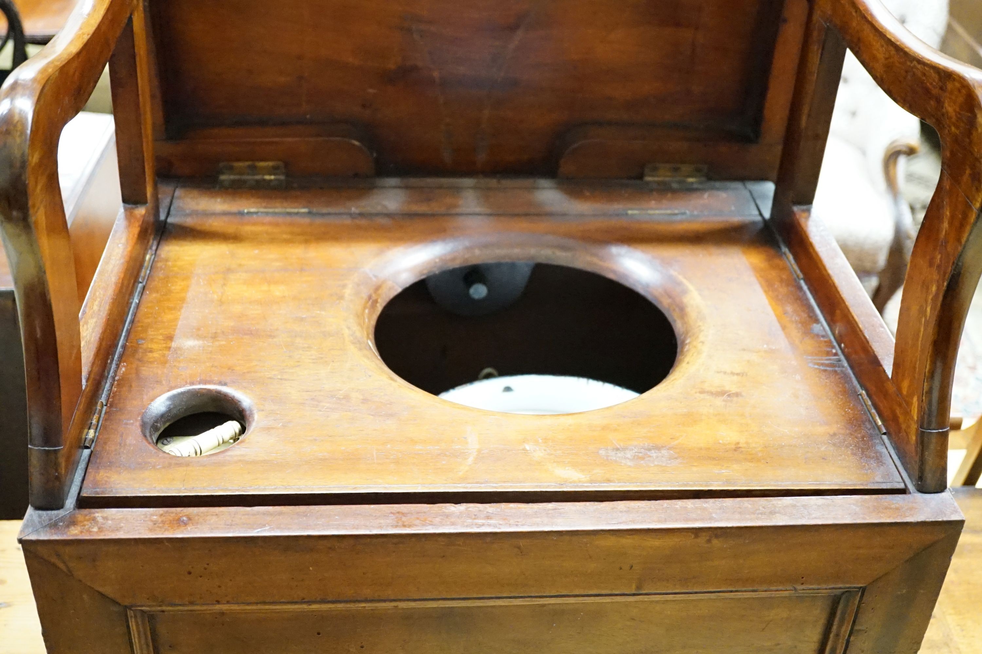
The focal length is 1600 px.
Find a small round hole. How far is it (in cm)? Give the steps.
Location: (197, 420)
Endpoints: (141, 426), (254, 413)
Size in the image = √((254 - 141)² + (426 - 413)²) = 114 px
Physical size ≈ 7.2 cm
Distance = focal length · physical size / size in the image = 1600 · 7.2 / 114 = 101.1 cm
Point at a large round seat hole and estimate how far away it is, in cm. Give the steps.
Location: (524, 332)
Endpoints: (377, 326), (678, 341)
Size in the image = √((678 - 377)² + (341 - 326)²) = 301 px
Physical size ≈ 23.6 cm
Distance = focal length · physical size / size in the image = 1600 · 23.6 / 301 = 125.4 cm
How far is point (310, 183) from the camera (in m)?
1.21
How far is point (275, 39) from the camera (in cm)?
115.9
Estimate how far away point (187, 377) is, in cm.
101.8
